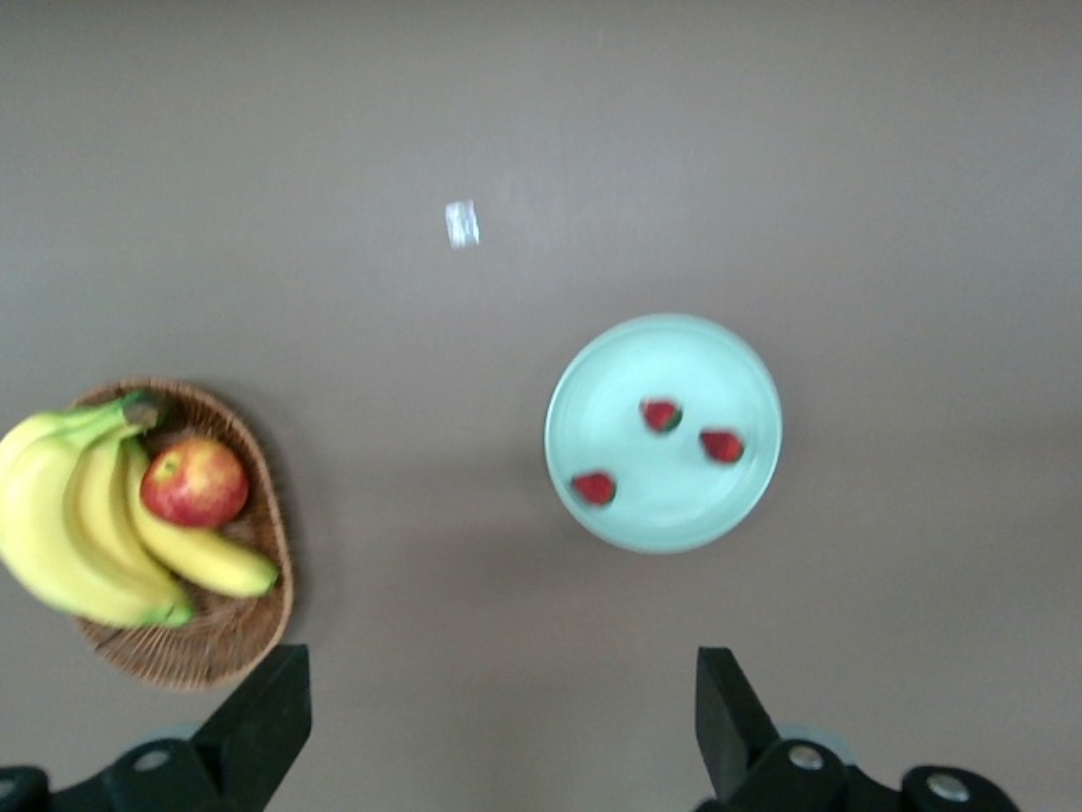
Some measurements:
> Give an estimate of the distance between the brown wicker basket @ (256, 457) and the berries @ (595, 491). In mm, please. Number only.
287
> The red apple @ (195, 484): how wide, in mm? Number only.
78
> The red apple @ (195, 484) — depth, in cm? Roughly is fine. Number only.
52
